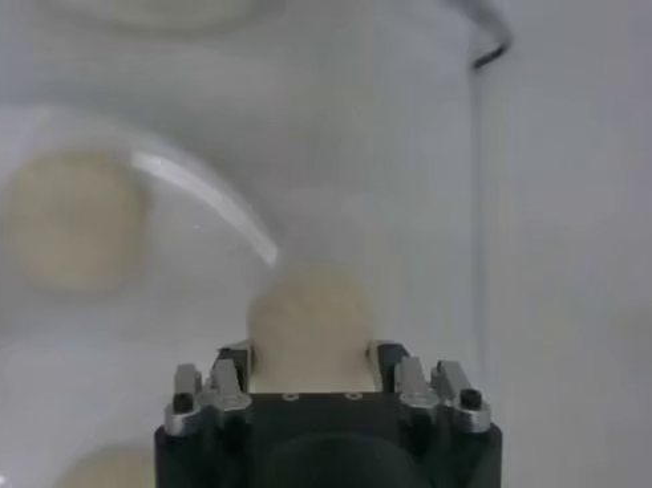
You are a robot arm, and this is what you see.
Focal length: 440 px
Of pixel (x=635, y=129) and pixel (x=142, y=165), the more remote from the camera is pixel (x=635, y=129).
In this image, the depth of pixel (x=85, y=29) is roughly 276 mm.
In terms of distance to the camera, between pixel (x=235, y=106) and pixel (x=482, y=150) the larger belongs to pixel (x=482, y=150).
Subtracting the depth of pixel (x=80, y=387) from that of pixel (x=414, y=167) gives 139 mm.
In the real scene, pixel (x=85, y=29) and pixel (x=482, y=150) are separated by 345 mm, point to point.
The vector from pixel (x=414, y=167) to pixel (x=635, y=129) has a length of 332 mm.
The vector from pixel (x=142, y=165) to pixel (x=80, y=387) has a length of 143 mm.
